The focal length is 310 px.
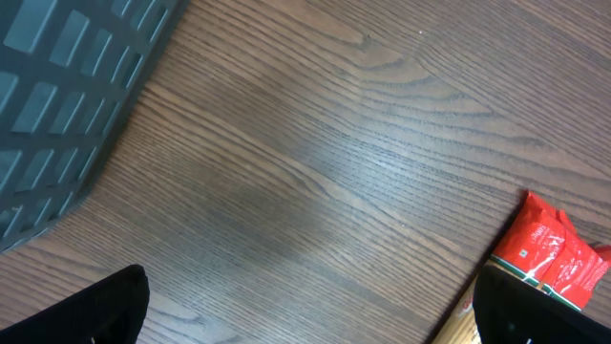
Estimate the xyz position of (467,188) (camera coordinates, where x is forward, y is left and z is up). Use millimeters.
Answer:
(278, -144, -14)

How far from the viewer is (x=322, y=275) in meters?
0.277

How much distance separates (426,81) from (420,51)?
27mm

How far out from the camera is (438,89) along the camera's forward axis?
0.273 m

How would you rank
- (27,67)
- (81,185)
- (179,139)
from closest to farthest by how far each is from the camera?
(27,67) → (81,185) → (179,139)

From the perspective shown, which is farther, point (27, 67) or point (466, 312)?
point (466, 312)

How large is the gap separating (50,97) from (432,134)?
0.879 feet

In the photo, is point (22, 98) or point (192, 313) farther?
point (192, 313)

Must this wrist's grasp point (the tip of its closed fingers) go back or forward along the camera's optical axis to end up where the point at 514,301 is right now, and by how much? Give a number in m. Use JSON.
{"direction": "back", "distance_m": 0.021}

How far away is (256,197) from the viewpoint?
27.1 cm

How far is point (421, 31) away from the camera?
0.269 metres

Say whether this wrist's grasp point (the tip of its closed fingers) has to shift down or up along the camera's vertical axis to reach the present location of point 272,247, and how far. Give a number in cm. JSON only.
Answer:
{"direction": "down", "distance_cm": 3.2}

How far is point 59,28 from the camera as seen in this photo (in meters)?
0.134

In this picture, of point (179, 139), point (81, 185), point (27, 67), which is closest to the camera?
point (27, 67)

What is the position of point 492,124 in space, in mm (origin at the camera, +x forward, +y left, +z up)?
(276, -166, 43)

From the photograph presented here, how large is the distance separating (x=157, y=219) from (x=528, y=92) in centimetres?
34.8

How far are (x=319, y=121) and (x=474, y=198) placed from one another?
157mm

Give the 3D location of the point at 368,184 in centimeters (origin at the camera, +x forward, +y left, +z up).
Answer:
(27.4, -5.5, -1.0)

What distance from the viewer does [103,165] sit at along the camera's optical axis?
0.853 feet

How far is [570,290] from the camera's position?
0.250 metres

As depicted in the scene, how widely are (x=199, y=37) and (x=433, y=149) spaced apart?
0.740 feet

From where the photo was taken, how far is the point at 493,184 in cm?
27.9

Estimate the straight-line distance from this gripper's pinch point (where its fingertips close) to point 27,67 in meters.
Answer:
0.144

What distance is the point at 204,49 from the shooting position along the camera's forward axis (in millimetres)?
263

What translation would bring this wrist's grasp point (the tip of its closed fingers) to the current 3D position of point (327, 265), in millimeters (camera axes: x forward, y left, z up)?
(181, -20, -48)

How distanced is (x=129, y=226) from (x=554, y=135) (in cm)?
38.8

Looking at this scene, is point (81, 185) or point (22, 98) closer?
point (22, 98)
